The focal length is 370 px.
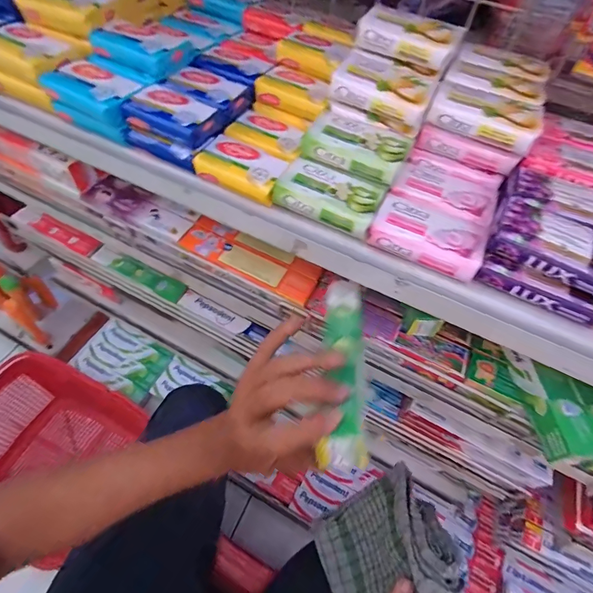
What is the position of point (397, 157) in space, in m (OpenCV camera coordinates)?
(0.079, -0.110, 0.283)

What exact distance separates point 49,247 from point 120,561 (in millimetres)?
441

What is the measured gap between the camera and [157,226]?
0.428 m

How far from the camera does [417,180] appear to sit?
1.005 feet

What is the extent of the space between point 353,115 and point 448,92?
0.252 ft

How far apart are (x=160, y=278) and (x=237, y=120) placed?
0.981 feet

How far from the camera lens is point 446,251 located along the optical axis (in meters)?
0.266

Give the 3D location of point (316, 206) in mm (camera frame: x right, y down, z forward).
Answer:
(15, -72, 285)

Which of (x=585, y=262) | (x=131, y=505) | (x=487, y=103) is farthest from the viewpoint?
(x=131, y=505)

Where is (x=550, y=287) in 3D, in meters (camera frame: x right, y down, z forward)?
(0.174, -0.008, 0.260)

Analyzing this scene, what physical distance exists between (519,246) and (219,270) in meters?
0.288

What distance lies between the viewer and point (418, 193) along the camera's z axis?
0.978 feet

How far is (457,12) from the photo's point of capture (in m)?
0.403

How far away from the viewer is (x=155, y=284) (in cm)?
55.9

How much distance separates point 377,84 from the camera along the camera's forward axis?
11.35 inches

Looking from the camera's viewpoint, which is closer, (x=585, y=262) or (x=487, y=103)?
(x=585, y=262)

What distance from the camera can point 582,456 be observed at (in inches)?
11.89

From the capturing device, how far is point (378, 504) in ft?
1.307

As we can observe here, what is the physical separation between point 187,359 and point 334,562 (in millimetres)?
636

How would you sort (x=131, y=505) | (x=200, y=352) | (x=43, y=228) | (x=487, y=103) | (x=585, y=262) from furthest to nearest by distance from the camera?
(x=200, y=352) > (x=43, y=228) > (x=131, y=505) > (x=487, y=103) > (x=585, y=262)

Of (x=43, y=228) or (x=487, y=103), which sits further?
(x=43, y=228)

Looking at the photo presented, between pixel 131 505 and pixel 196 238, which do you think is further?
pixel 196 238

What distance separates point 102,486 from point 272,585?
1.044 feet
